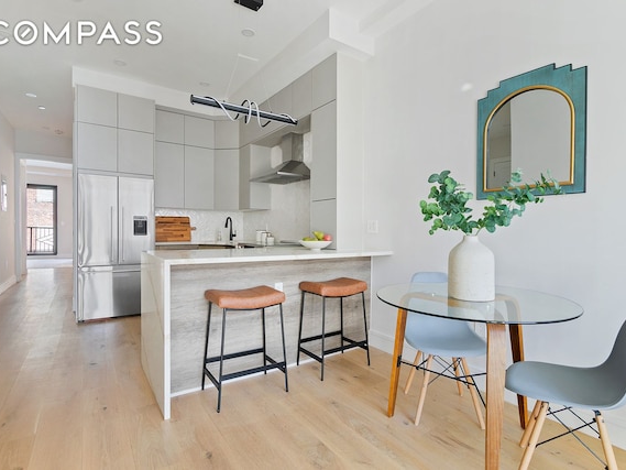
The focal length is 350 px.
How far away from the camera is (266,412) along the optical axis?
2.15 metres

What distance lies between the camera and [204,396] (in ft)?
7.72

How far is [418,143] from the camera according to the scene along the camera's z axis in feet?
9.55

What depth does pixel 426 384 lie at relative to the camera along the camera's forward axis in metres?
2.05

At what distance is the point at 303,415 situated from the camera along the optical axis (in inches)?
83.5

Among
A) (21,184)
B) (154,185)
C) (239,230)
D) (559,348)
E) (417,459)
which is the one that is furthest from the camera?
(21,184)

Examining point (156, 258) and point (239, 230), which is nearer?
point (156, 258)

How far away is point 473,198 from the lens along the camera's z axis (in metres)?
2.52

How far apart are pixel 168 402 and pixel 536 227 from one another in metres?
2.46

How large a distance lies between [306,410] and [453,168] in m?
1.98

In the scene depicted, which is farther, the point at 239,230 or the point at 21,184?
the point at 21,184

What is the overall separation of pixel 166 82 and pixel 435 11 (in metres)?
3.47

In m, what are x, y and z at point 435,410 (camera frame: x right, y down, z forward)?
(0.76, 1.09, 2.19)

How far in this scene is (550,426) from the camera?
2010 millimetres

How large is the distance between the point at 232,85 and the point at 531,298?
4.41 m

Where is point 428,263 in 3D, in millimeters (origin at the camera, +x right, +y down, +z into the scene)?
(931, 230, 2823)

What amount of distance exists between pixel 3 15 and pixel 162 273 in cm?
317

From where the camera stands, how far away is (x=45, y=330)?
3.84 metres

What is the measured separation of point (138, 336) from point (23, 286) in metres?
4.45

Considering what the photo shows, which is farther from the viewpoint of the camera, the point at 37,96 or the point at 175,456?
the point at 37,96

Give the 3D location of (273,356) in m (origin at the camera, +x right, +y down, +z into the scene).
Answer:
(-0.31, 0.96, 2.79)

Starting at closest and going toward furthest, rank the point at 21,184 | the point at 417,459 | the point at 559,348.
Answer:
the point at 417,459 < the point at 559,348 < the point at 21,184

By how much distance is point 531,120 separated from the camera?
7.13 feet
